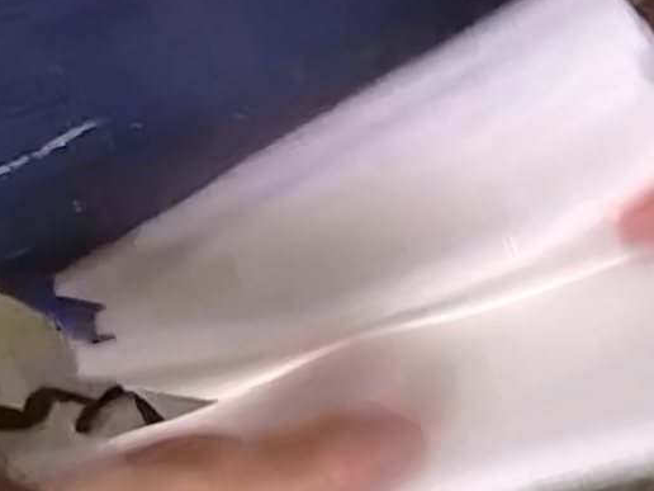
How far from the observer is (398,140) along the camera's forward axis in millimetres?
247

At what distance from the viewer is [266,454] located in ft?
0.697

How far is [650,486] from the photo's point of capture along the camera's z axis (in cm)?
131.1

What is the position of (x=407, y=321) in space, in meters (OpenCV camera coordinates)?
(0.027, 0.026, 0.272)

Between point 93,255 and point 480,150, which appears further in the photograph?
point 93,255

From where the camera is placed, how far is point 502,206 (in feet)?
0.791

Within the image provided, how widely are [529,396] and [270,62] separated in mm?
125

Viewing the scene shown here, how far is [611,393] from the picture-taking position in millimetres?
218

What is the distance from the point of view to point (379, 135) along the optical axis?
0.249 m

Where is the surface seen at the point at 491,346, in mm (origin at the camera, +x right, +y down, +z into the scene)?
(52, 32, 253)

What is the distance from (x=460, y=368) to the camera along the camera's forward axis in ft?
0.850

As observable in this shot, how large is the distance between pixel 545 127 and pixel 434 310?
0.073 m

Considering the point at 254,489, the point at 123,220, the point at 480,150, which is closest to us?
the point at 254,489

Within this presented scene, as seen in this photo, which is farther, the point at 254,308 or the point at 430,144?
the point at 254,308

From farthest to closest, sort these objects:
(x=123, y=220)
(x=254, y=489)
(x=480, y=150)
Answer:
(x=123, y=220) > (x=480, y=150) > (x=254, y=489)

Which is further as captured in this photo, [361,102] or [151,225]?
[151,225]

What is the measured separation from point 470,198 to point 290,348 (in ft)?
0.301

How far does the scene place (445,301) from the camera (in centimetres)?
26.3

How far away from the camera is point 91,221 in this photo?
0.281 m

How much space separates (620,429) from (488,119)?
0.308 feet

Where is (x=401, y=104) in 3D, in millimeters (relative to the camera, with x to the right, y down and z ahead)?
(22, -42, 243)

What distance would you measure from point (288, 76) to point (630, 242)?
110mm
